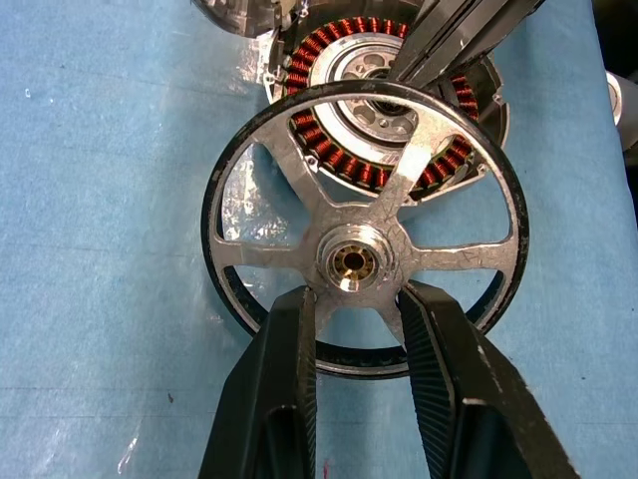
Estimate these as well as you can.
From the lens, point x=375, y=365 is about 111 mm away.
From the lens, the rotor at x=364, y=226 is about 93 mm away.
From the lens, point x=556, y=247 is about 184 mm away.
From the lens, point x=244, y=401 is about 63 mm away.
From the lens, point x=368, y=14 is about 152 mm away.
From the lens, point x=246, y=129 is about 89 mm away.
